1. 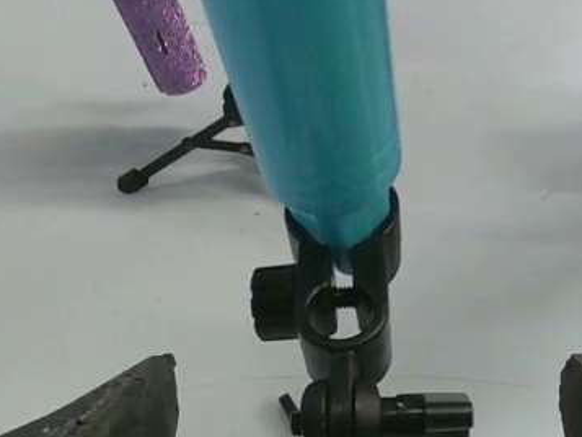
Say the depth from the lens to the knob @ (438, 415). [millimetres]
147 mm
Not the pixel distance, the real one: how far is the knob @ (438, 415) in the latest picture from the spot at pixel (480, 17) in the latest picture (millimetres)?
523 mm
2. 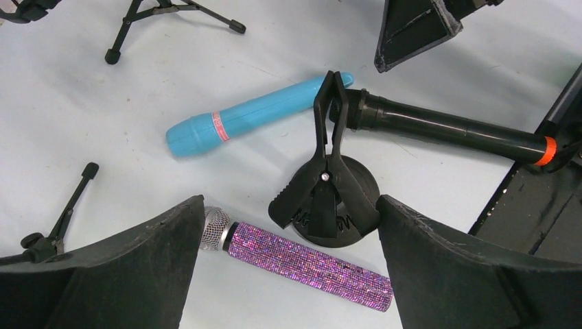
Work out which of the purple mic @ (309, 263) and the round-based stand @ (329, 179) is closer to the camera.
the round-based stand
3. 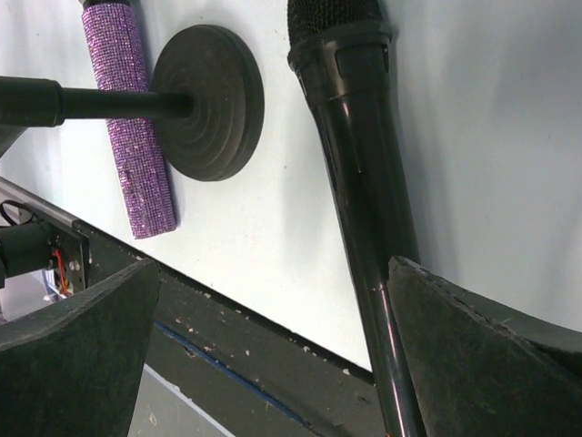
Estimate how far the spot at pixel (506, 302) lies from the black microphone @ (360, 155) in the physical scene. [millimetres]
99 mm
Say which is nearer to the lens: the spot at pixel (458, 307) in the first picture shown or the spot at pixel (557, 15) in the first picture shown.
the spot at pixel (458, 307) in the first picture shown
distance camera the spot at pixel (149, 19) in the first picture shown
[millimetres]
463 mm
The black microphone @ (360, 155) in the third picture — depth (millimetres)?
181 mm
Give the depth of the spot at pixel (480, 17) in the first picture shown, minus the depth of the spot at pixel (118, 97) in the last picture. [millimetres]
377 mm
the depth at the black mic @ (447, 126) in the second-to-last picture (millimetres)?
321 mm
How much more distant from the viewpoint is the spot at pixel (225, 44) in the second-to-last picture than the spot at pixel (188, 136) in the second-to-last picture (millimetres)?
57 mm
